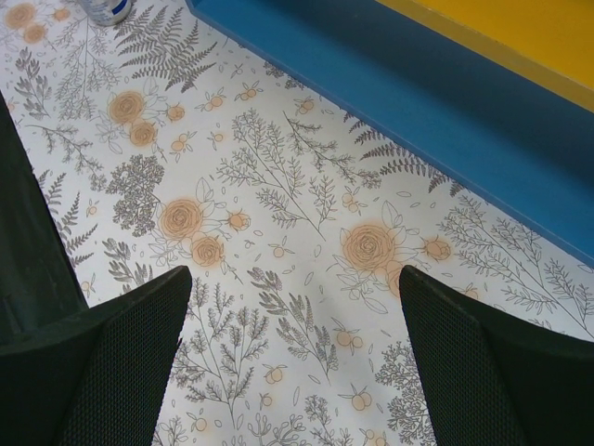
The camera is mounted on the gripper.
Input: Camera distance of the yellow board at 541,39? (Unit: cm) Return JSON.
Output: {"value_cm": 19}
Input: How far should you strafe to line up with the yellow board at 541,39? (Unit: cm) Return JSON. Use signs: + is right.
Output: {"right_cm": 13}
